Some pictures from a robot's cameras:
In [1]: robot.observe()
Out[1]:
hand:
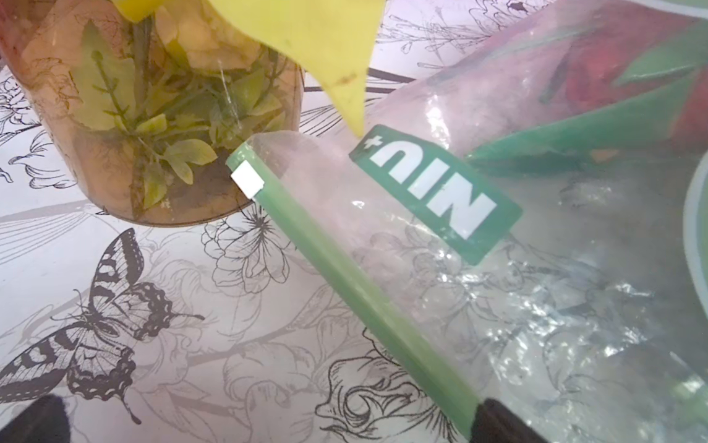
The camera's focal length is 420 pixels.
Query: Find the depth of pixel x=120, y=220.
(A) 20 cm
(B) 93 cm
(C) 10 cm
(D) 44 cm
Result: (A) 20 cm
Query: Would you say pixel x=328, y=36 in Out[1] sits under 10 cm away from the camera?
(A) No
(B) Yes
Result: (B) Yes
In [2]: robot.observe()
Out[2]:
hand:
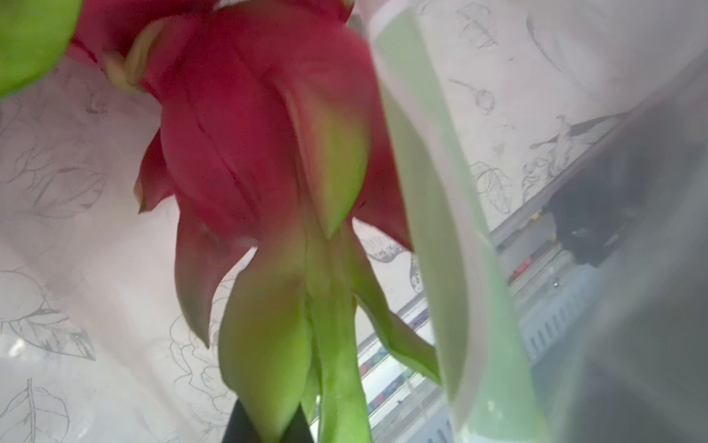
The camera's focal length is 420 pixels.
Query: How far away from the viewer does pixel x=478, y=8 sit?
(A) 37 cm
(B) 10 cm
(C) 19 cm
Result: (A) 37 cm
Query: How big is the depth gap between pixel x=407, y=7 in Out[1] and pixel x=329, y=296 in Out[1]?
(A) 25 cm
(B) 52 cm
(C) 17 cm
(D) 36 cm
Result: (C) 17 cm
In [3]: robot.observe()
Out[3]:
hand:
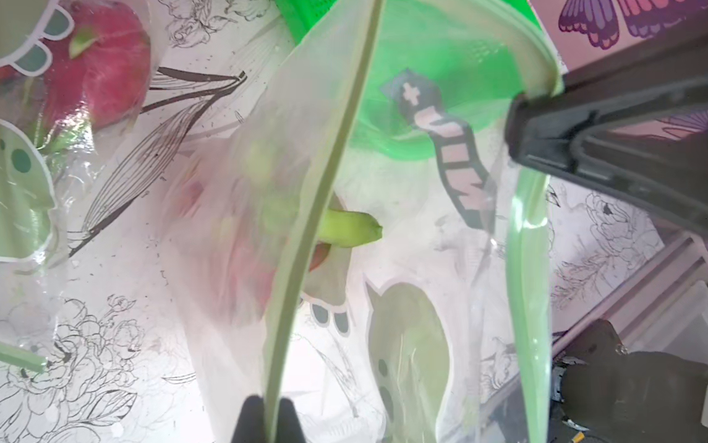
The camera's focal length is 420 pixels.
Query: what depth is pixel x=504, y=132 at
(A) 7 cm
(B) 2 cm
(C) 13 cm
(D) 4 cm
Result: (C) 13 cm
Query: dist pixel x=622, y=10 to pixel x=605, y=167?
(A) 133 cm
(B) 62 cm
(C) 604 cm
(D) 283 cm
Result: (B) 62 cm
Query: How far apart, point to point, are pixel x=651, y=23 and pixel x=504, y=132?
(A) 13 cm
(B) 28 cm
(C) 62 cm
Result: (C) 62 cm
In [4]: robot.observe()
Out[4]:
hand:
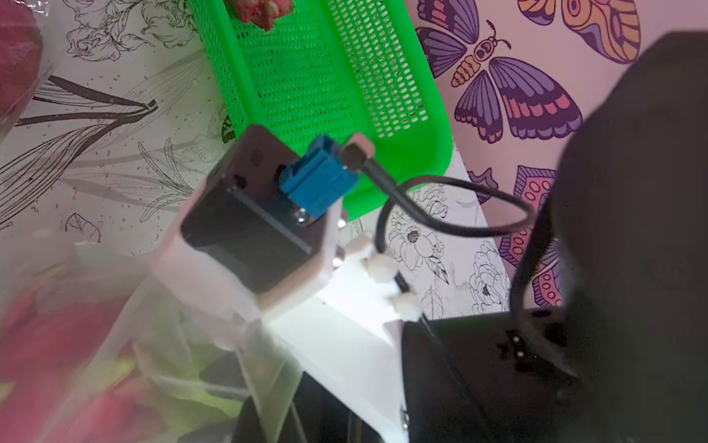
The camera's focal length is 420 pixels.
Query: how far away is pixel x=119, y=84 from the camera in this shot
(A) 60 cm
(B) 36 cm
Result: (B) 36 cm
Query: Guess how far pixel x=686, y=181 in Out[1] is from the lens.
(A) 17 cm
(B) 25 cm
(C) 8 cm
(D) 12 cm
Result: (A) 17 cm
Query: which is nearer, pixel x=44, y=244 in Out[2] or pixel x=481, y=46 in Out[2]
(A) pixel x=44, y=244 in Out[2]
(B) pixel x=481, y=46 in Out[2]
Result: (A) pixel x=44, y=244 in Out[2]
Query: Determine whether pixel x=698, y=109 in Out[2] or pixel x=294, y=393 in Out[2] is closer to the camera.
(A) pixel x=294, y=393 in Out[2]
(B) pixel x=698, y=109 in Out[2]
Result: (A) pixel x=294, y=393 in Out[2]
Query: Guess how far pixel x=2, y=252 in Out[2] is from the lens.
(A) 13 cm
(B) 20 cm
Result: (B) 20 cm
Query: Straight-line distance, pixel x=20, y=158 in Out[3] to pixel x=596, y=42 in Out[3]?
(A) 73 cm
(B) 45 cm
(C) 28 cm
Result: (A) 73 cm
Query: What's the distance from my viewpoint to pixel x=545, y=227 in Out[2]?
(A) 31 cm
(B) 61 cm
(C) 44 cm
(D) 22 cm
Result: (C) 44 cm
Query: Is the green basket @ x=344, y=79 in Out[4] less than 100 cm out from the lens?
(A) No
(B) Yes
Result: (B) Yes
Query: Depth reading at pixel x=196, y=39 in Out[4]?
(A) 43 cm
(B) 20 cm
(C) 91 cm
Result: (A) 43 cm
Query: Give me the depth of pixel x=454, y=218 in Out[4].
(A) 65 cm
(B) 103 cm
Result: (A) 65 cm
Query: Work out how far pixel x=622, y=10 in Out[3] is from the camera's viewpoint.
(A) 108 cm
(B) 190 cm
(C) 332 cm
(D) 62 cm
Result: (D) 62 cm
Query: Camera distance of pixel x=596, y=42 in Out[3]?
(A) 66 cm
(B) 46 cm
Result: (A) 66 cm
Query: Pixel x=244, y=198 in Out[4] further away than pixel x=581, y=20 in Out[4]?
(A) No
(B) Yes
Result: (A) No
